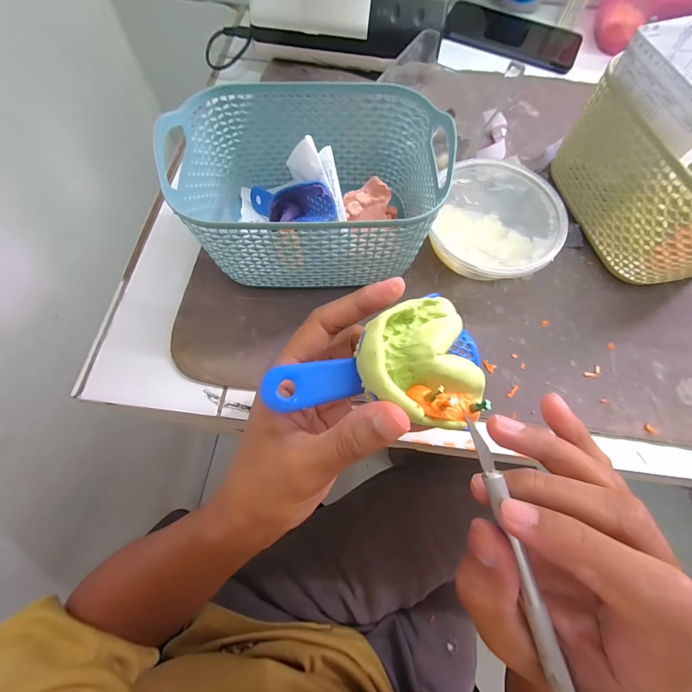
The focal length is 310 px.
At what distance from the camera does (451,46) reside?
0.364m

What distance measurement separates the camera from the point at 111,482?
1.638 ft

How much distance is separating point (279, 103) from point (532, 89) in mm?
314

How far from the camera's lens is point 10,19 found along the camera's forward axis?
0.293m

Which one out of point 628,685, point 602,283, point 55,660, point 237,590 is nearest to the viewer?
point 628,685

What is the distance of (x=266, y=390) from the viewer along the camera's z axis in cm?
14.4

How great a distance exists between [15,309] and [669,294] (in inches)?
25.39

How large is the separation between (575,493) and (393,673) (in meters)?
0.395

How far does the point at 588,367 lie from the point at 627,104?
18.4 cm

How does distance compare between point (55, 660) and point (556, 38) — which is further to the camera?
point (556, 38)

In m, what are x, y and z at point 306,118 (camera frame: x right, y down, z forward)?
(-0.029, -0.167, 0.226)

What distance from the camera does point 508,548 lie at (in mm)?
116

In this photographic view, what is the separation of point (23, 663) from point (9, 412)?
274 millimetres

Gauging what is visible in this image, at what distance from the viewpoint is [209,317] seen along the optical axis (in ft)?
0.771

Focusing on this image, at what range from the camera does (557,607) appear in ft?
0.411

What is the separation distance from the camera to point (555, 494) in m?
0.115

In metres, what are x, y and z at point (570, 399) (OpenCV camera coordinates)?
(0.165, 0.040, 0.227)

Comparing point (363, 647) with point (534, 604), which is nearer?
point (534, 604)

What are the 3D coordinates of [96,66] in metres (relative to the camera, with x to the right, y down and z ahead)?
(-0.316, -0.353, 0.391)

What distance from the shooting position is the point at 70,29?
352 millimetres

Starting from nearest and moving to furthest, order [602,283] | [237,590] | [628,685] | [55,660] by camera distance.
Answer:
[628,685] < [55,660] < [602,283] < [237,590]

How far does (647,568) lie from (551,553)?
23 mm

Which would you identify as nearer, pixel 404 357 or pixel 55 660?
pixel 404 357
